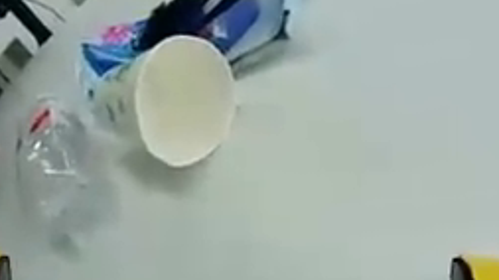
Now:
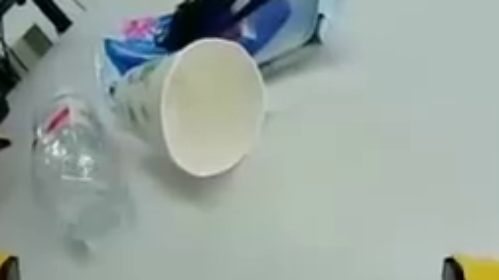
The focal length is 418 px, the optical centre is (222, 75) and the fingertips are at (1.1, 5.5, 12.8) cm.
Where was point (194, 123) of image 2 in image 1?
[168, 115]
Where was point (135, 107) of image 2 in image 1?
[112, 104]
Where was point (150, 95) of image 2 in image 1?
[125, 89]
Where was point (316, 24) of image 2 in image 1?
[282, 20]
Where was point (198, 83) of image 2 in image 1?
[170, 77]
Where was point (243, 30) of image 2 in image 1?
[214, 30]
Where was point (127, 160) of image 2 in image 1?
[107, 157]
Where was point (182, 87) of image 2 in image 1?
[155, 81]
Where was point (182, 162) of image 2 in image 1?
[158, 153]
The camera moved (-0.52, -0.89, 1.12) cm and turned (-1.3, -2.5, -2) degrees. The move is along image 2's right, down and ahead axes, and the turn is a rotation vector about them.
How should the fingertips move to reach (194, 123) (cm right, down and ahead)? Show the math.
Same point in image 1: (168, 115)
Lens distortion: small
With the camera's turn undone = (168, 115) rotated by (1.3, 2.5, 2) degrees = (185, 104)
Disparity in y = 104 − 123 = -19 px
Pixels from centre = 104 − 75 = 29 px
Depth = (focal length × move down − pixels from centre × move ahead) ÷ disparity = (418 × (-0.89) − 29 × 1.12) ÷ (-19) = (-372.02 − 32.48) ÷ (-19) = -404.5 ÷ (-19) = 21.3 cm
Right of the camera = (x − centre x) × depth ÷ focal length = (194 − 222) × 21.3 ÷ 418 = -1.4 cm
Down from the camera = (y − centre y) × depth ÷ focal length = (123 − 75) × 21.3 ÷ 418 = 2.4 cm
From the fingertips = (right, down, depth) − fingertips = (-1.4, 2.4, 21.3) − (1.1, 5.5, 12.8) = (-2.5, -3.1, 8.5) cm
If I closed now, would that point be between the fingertips? no
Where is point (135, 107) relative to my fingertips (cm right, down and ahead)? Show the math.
Same point in image 1: (112, 104)
Lens distortion: small
With the camera's turn undone = (112, 104) rotated by (1.3, 2.5, 2) degrees = (131, 91)
Disparity in y = 91 − 107 = -16 px
Pixels from centre = 91 − 75 = 16 px
Depth = (focal length × move down − pixels from centre × move ahead) ÷ disparity = (418 × (-0.89) − 16 × 1.12) ÷ (-16) = (-372.02 − 17.92) ÷ (-16) = -389.94 ÷ (-16) = 24.4 cm
Right of the camera = (x − centre x) × depth ÷ focal length = (135 − 222) × 24.4 ÷ 418 = -5.1 cm
Down from the camera = (y − centre y) × depth ÷ focal length = (107 − 75) × 24.4 ÷ 418 = 1.9 cm
From the fingertips = (right, down, depth) − fingertips = (-5.1, 1.9, 24.4) − (1.1, 5.5, 12.8) = (-6.2, -3.6, 11.6) cm
If I closed now, would that point be between the fingertips? no
